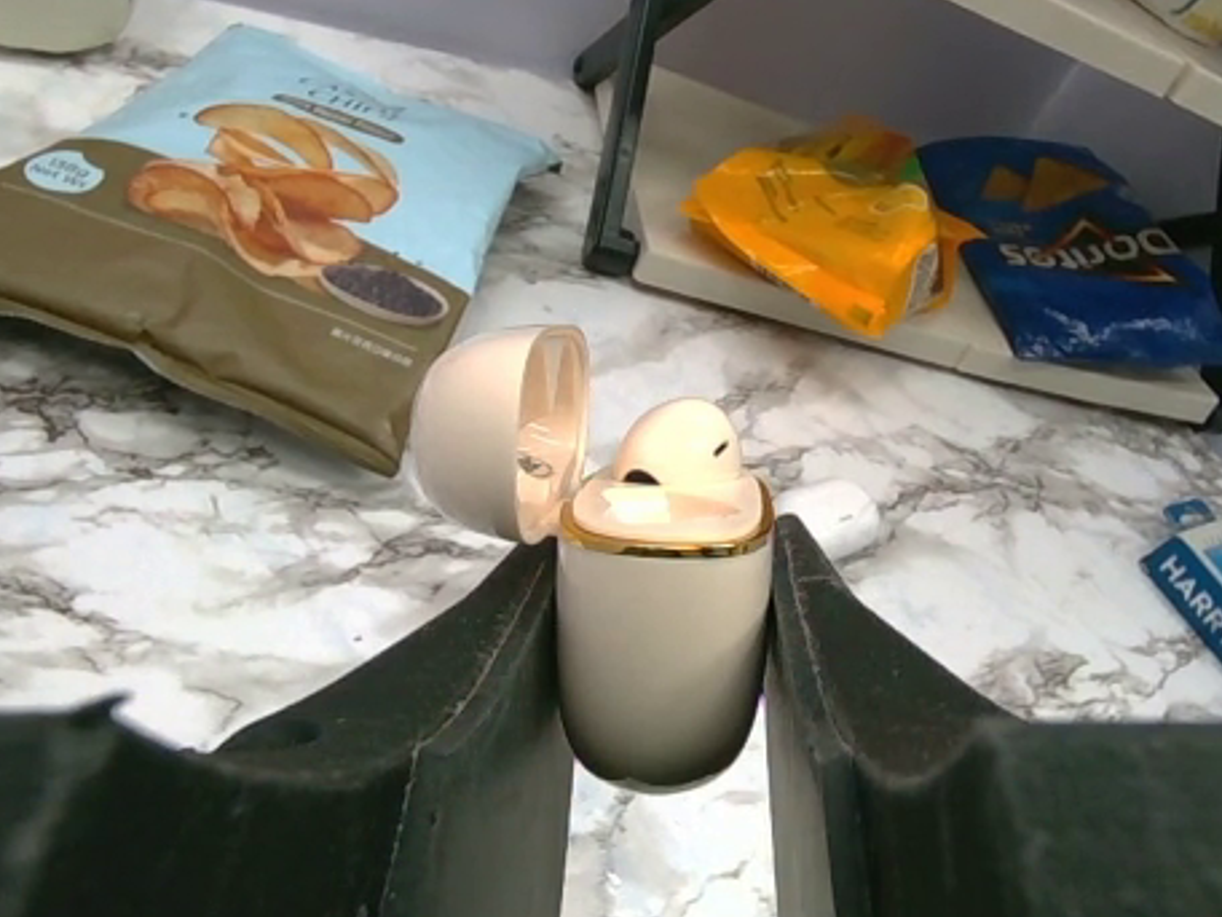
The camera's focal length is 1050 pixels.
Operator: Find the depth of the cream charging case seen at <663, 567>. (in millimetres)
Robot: About 116 millimetres
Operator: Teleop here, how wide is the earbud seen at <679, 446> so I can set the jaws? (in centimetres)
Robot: About 1.5 centimetres
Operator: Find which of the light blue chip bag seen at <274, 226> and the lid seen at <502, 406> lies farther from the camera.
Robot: The light blue chip bag
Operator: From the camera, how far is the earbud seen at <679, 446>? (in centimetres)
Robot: About 13.7 centimetres
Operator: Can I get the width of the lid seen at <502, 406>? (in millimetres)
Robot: About 25 millimetres
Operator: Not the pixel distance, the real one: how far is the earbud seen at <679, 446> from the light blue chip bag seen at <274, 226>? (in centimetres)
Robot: About 36.1 centimetres
